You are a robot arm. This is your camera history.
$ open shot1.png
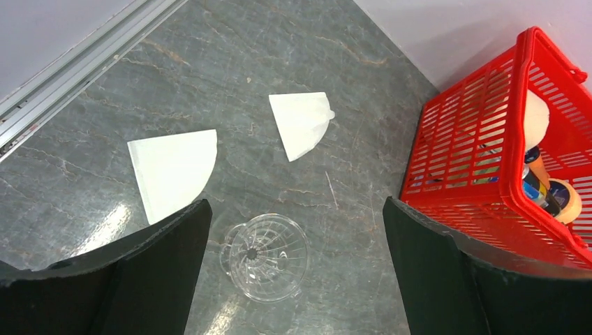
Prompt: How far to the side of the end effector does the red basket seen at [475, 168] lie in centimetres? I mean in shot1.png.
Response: 26.2 centimeters right, more or less.

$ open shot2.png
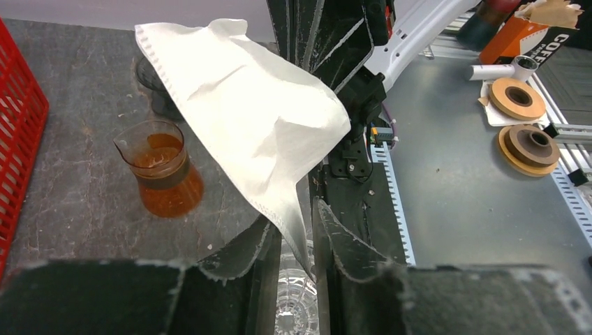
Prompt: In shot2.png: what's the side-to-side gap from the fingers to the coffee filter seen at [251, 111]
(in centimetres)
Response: Probably 1.9 centimeters left.

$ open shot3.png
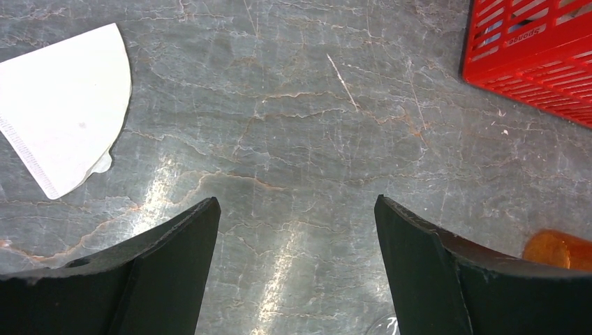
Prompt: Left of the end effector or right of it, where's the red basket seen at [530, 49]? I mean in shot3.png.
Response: Looks like right.

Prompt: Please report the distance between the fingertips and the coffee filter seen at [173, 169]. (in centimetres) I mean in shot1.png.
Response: 31.5 centimeters in a straight line.

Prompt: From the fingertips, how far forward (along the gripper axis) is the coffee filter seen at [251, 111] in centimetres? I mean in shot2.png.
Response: Close to 1.8 centimeters.

